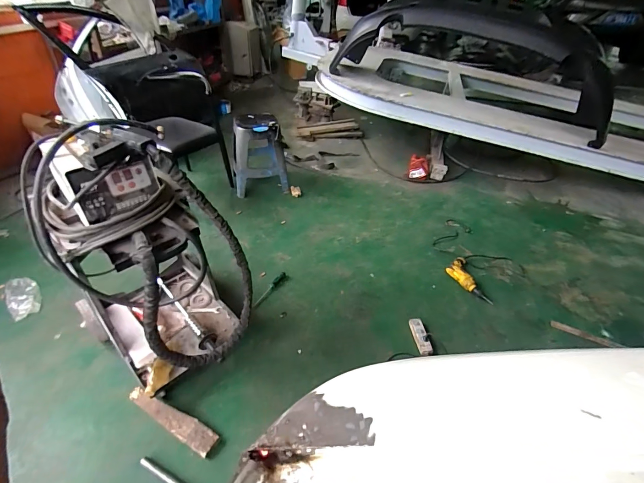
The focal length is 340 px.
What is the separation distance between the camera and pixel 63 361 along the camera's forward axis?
136.1cm

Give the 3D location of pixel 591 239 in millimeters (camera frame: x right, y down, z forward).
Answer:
(1813, -16, 2302)

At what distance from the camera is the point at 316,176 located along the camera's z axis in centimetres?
268.1

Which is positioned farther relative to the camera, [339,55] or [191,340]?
[339,55]

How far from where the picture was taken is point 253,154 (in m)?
2.64

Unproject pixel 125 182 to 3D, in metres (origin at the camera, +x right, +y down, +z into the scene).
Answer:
(-0.559, -0.168, 0.957)

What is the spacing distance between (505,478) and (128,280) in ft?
5.98

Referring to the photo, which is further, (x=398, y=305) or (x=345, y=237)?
(x=345, y=237)

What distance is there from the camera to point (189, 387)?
1.27 metres

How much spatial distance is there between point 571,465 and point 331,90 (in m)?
2.67

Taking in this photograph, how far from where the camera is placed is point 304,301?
1.66 metres

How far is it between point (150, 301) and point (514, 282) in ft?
5.93

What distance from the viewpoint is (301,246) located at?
6.560ft

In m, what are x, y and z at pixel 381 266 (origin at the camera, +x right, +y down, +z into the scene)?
(0.333, 0.140, 1.896)

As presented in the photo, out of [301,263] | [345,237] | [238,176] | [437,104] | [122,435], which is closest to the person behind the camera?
[122,435]

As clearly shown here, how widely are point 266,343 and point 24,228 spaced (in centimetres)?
175.9

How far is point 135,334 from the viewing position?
1.38m

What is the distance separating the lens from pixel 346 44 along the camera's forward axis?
2.32m

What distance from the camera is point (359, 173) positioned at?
2.80 m

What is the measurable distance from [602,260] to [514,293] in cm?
78.3

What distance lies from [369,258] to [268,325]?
2.371 ft

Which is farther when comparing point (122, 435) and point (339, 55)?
point (339, 55)

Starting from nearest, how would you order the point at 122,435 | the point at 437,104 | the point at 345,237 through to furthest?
the point at 122,435 → the point at 345,237 → the point at 437,104
